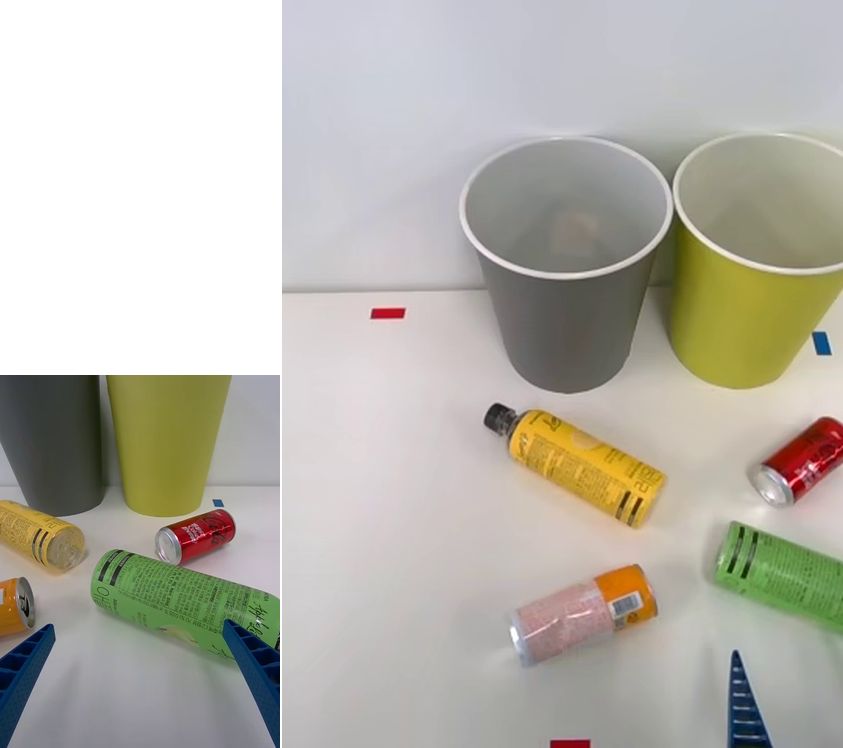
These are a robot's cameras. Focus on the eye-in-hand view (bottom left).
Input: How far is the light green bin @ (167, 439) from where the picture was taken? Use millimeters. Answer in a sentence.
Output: The light green bin @ (167, 439) has a depth from the camera of 332 mm.
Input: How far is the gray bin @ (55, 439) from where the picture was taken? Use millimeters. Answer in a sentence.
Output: The gray bin @ (55, 439) has a depth from the camera of 350 mm.
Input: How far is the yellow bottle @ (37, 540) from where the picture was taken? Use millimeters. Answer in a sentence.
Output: The yellow bottle @ (37, 540) has a depth from the camera of 270 mm.
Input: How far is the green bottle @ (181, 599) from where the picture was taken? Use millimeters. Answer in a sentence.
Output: The green bottle @ (181, 599) has a depth from the camera of 183 mm.
